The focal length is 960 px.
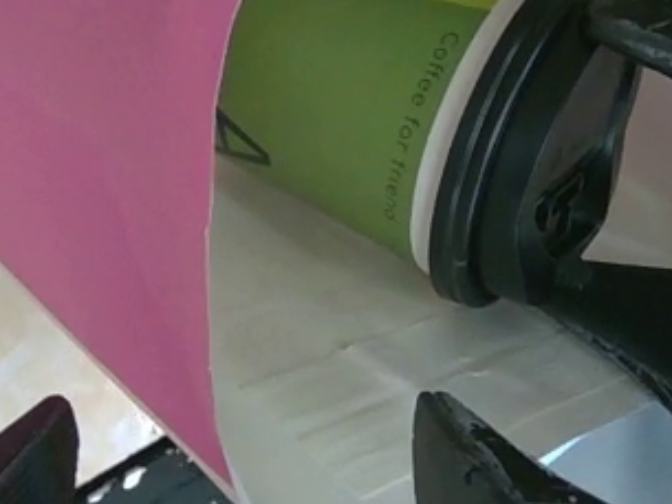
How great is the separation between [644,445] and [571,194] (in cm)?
41.2

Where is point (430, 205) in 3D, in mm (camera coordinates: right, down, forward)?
(21, -10, 225)

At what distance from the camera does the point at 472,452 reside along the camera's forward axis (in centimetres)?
11.7

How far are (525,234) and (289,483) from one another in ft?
0.267

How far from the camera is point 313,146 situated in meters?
0.246

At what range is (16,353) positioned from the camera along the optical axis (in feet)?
1.213

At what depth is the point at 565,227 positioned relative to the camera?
10.04 inches

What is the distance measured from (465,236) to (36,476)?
0.436 ft

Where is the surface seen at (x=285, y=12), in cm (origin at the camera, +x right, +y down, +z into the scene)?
(-1.4, -6.2, 24.9)

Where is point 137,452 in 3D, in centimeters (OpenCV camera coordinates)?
(-8.6, 8.7, 40.3)

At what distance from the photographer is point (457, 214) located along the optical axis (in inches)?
8.70

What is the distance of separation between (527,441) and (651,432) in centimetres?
42.7

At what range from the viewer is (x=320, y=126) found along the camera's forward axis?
0.242 m

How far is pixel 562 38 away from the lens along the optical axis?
0.219m

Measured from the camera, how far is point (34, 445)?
0.115m

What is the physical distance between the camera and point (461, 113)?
0.217 m

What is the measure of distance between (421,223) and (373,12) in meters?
0.053
